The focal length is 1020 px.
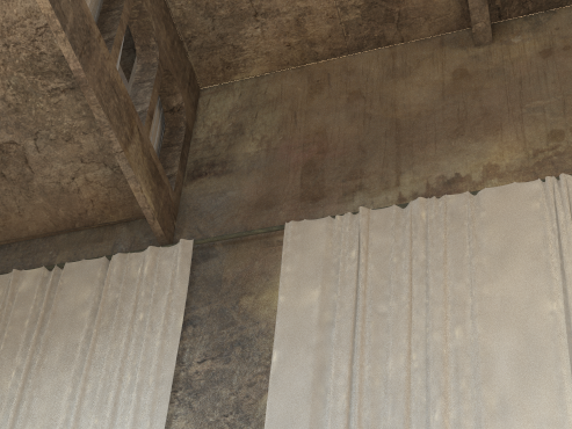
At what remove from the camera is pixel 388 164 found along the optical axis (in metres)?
10.9

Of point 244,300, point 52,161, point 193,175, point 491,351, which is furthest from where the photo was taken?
point 193,175

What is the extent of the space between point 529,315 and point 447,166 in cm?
236

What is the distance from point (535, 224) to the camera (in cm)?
947

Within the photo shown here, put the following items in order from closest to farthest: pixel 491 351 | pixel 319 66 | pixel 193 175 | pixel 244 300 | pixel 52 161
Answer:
1. pixel 491 351
2. pixel 244 300
3. pixel 52 161
4. pixel 193 175
5. pixel 319 66

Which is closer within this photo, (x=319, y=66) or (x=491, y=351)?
(x=491, y=351)

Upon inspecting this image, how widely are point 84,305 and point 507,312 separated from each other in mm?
4270

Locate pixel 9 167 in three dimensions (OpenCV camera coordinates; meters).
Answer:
(-2.95, -0.50, 11.05)

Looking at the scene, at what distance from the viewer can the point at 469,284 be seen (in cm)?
920

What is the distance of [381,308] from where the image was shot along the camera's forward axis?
9.25 meters

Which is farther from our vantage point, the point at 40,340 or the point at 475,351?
the point at 40,340

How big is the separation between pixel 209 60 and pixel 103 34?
2338 millimetres

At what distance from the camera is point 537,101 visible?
36.0 feet

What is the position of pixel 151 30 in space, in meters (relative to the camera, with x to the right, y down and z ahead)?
(-1.48, -1.96, 11.63)

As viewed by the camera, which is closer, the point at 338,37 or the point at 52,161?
the point at 52,161

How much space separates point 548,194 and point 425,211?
1.11 meters

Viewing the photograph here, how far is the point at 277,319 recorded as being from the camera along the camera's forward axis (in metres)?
9.50

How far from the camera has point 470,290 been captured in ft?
30.0

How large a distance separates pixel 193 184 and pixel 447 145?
2793 millimetres

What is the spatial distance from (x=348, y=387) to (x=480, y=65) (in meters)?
4.58

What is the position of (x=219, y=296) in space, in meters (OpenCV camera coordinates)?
(-0.66, 0.80, 10.18)

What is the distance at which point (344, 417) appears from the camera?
27.5ft

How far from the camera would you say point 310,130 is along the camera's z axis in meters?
11.7
